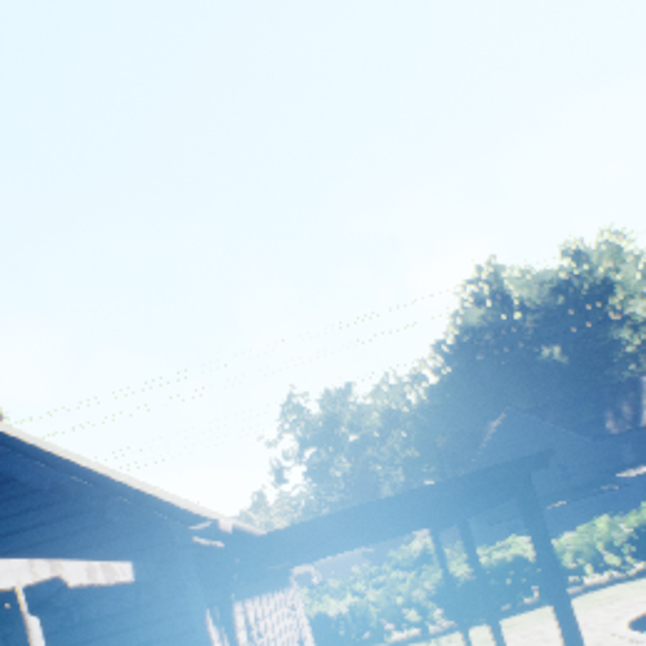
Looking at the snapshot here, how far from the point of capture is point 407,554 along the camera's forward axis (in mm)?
41953

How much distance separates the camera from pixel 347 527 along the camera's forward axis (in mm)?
8007

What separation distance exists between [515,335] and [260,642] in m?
74.1

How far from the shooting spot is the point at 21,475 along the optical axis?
6843 mm

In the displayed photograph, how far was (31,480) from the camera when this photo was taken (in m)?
6.83

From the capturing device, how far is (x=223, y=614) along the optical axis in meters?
7.29

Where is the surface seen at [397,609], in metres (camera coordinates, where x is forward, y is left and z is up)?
(24.00, -2.38, -9.18)

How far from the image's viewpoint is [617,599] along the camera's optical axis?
19.5 metres

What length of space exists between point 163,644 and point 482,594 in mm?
6180

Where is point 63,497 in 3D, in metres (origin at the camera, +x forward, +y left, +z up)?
(6.76, 2.27, -1.56)

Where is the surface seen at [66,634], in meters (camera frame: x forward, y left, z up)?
(6.79, 2.34, -2.84)

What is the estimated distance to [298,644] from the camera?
13155mm

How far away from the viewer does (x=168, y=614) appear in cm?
680

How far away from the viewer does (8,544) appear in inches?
278
